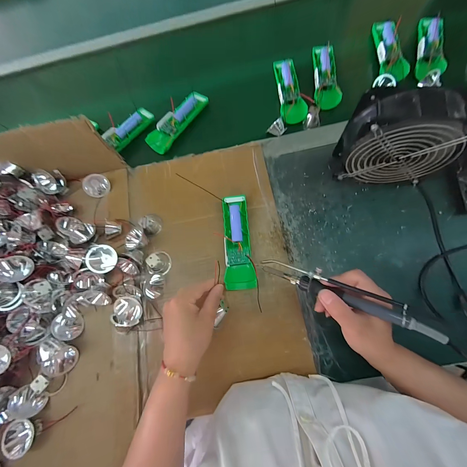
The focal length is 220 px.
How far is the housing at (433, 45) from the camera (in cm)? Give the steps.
Opposite edges: (426, 17), (431, 73)
Real size parallel to the image plane ≈ 10.7 cm
Size in pixels = √((431 - 426)² + (73 - 17)²) = 56 px
Depth = focal length · real size / size in pixels = 220 · 10.7 / 56 = 42.0 cm
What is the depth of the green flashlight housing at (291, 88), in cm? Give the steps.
Opposite edges: (286, 59), (296, 124)
Real size parallel to the image plane ≈ 13.2 cm
Size in pixels = √((296 - 286)² + (124 - 59)²) = 66 px
Depth = focal length · real size / size in pixels = 220 · 13.2 / 66 = 44.0 cm
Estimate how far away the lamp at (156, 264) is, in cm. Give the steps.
Opposite edges: (145, 263), (171, 263)
Real size parallel to the image plane ≈ 4.5 cm
Size in pixels = 171 - 145 = 26 px
Depth = focal length · real size / size in pixels = 220 · 4.5 / 26 = 38.1 cm
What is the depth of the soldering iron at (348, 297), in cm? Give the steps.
Opposite edges: (263, 267), (445, 334)
Real size parallel to the image plane ≈ 22.8 cm
Size in pixels = √((445 - 263)² + (334 - 267)²) = 194 px
Depth = focal length · real size / size in pixels = 220 · 22.8 / 194 = 25.9 cm
